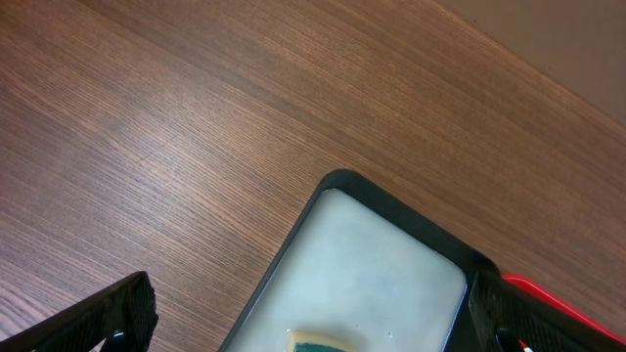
The spot at pixel (485, 264) has a depth from the camera of 279 millimeters.
The image puts the spot at pixel (220, 262) at a depth of 272 millimeters.
As far as I can tell, the spot at pixel (26, 70) is 284 millimeters from the camera.
From where the picture was taken, the spot at pixel (608, 273) is about 348 millimeters away.
The camera sees the spot at pixel (115, 84) at a depth of 297 millimeters.
